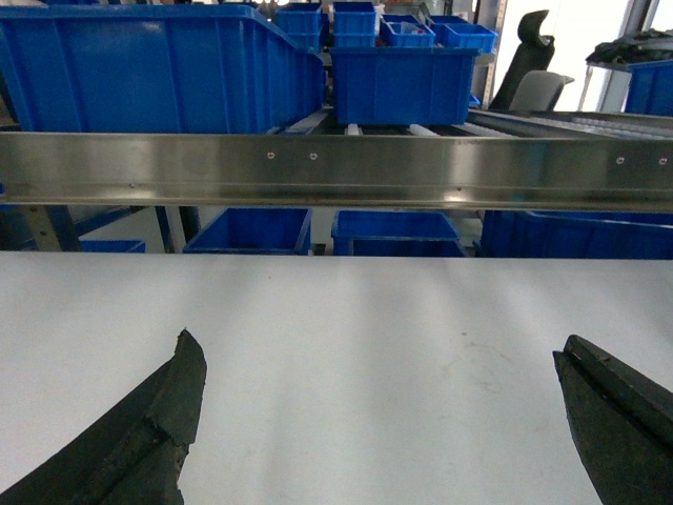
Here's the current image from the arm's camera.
Question: Which has more distance from the camera: point (602, 229) or point (259, 142)?
(A) point (259, 142)
(B) point (602, 229)
Answer: B

Question: Estimate the real-world distance between point (259, 142) and point (231, 408).
(A) 14.4 cm
(B) 9.5 cm
(C) 33.4 cm
(D) 21.9 cm
Answer: C

Question: is point (554, 321) closer than 100 cm to the camera
(A) No
(B) Yes
Answer: B

Question: which of point (564, 224) and point (231, 408) does the camera see from farther away
(A) point (564, 224)
(B) point (231, 408)
Answer: A

Question: What's the camera depth reading for point (654, 356)?
(A) 13.8 cm
(B) 47.3 cm
(C) 25.5 cm
Answer: B

